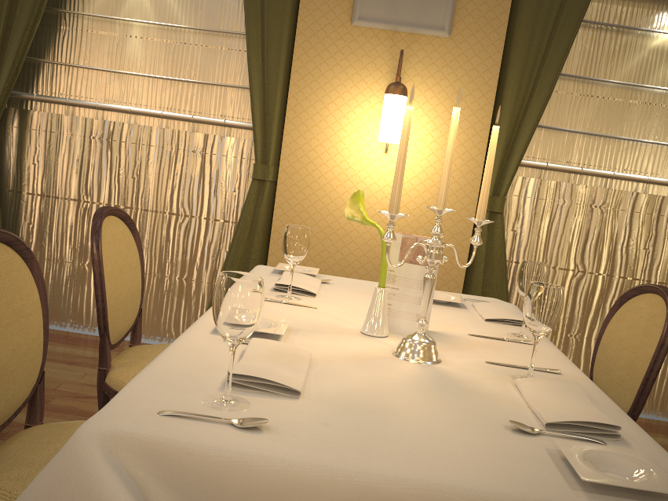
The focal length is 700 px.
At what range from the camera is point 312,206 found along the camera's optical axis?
3799 mm

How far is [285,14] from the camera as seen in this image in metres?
3.70

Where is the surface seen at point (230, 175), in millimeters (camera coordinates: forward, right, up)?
(3992, -595, 429)

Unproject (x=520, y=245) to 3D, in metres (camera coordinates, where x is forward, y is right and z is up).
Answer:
(3.96, 1.05, 0.03)

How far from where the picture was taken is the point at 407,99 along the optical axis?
3712 mm

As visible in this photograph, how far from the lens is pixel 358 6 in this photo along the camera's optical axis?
11.9 feet

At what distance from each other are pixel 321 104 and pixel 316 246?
76 cm

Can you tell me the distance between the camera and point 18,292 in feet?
5.21

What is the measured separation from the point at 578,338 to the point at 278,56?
7.54ft

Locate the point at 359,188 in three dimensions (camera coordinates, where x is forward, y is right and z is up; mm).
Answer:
(3778, 135, 337)

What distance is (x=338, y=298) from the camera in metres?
2.30

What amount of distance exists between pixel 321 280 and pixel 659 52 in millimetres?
2528

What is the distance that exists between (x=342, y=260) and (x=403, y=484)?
2829mm

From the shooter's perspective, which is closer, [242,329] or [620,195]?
[242,329]

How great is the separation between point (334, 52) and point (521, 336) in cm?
215

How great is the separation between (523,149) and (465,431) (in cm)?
276

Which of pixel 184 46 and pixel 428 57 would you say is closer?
pixel 428 57

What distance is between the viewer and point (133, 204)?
13.2 feet

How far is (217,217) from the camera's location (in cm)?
401

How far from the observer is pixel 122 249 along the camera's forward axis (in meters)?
2.29

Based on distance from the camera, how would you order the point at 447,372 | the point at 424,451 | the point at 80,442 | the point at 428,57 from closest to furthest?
the point at 80,442, the point at 424,451, the point at 447,372, the point at 428,57

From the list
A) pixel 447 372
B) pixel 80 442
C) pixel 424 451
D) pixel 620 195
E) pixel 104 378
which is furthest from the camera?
pixel 620 195

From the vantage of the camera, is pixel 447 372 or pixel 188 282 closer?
pixel 447 372
